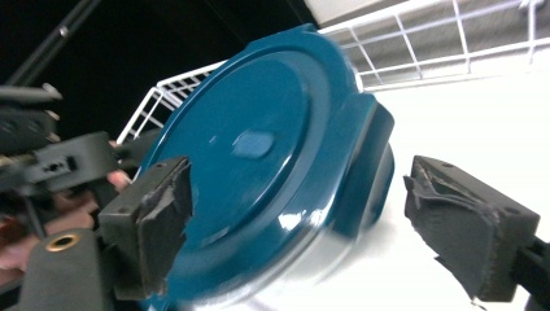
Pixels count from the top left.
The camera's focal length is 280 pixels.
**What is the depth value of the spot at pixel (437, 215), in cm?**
8.1 cm.

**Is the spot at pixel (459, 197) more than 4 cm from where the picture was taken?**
Yep.

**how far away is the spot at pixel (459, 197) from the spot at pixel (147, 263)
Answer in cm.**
8.0 cm.

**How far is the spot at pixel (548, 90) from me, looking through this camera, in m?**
0.274 m.

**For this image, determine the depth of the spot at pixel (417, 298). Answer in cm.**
27.2 cm.

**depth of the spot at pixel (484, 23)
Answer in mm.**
344 mm.

